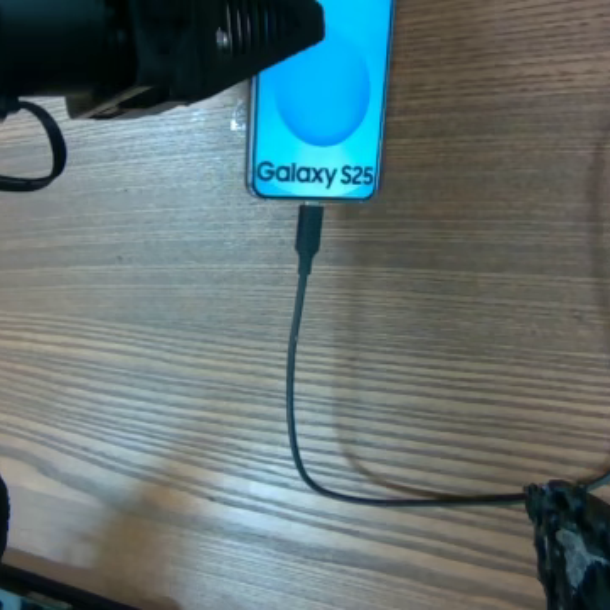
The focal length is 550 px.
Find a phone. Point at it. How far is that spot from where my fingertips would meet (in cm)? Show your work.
Where the fingertips would meet: at (271, 505), depth ≈ 9.5 cm
Phone: at (321, 92), depth ≈ 25.3 cm
Ahead = object depth − fingertip depth = 25.3 − 9.5 = 15.8 cm
Right of the fingertips ≈ 2.3 cm
Down from the fingertips ≈ -13.2 cm
Distance = √(ahead² + right² + down²) = √(15.8² + 2.3² + (-13.2)²) = 20.7 cm
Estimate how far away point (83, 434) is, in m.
0.405
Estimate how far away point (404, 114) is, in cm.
27.0
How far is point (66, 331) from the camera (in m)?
0.391
